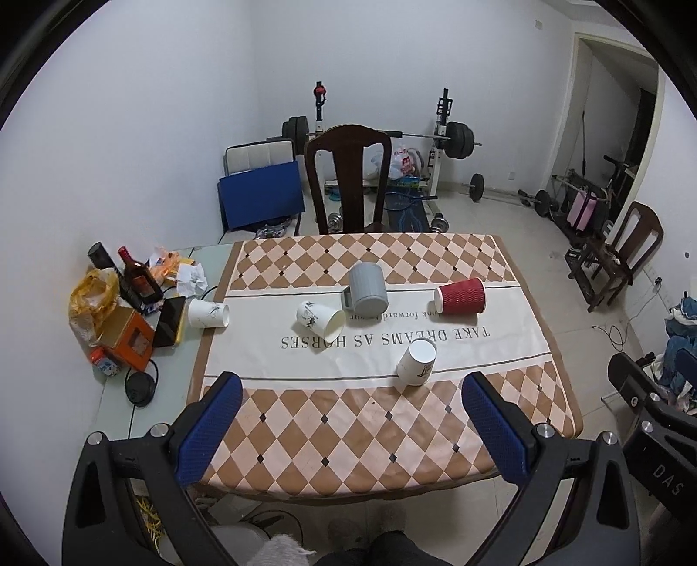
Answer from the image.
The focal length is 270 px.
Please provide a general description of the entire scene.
The photo shows a room with pale walls, in which a cloth-covered table holds several cups and a mug. Bottles, bags and other items are gathered at the left side, and chairs and weightlifting equipment stand in the background. Dark gripper parts with blue pads are visible in the foreground.
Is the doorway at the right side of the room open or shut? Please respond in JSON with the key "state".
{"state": "open"}
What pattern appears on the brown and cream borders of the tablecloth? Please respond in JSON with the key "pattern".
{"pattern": "diamond checks"}
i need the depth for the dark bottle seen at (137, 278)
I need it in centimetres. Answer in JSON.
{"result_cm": 53.6}
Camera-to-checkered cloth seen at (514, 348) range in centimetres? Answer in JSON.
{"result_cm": 51.7}
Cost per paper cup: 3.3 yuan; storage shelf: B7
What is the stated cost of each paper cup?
The stated cost of each paper cup is 3.3 yuan.
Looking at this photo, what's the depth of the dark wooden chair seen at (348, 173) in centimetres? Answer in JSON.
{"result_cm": 111.2}
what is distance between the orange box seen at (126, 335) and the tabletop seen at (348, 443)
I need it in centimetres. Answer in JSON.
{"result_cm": 51.1}
